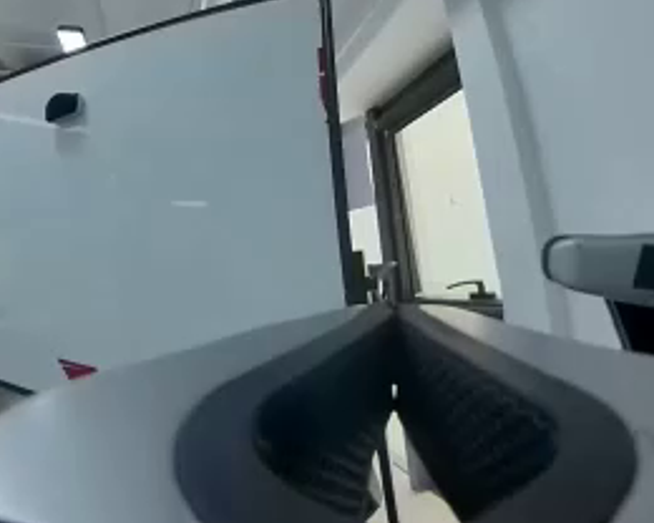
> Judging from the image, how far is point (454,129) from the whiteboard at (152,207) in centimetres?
96.9
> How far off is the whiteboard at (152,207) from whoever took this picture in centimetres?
78.7
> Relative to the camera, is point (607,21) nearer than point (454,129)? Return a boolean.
True
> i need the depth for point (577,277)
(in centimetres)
14.7
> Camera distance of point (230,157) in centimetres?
73.2
